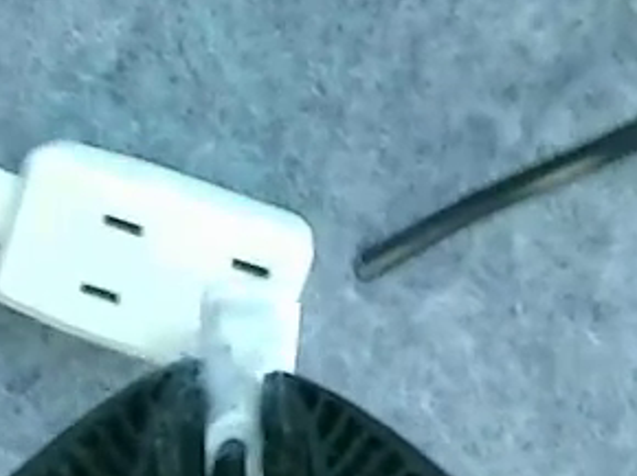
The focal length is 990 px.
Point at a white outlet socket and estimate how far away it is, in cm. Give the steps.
Position in the image: (132, 253)
Endpoints: (109, 346), (172, 168)
Size in the image = √((172 - 109)² + (346 - 168)²) = 189 px
True size ≈ 2.9 cm
Distance = focal length × true size / size in the image = 990 × 2.9 / 189 = 15.2 cm
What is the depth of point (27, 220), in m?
0.146
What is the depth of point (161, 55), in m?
0.164
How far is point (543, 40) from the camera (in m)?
0.165
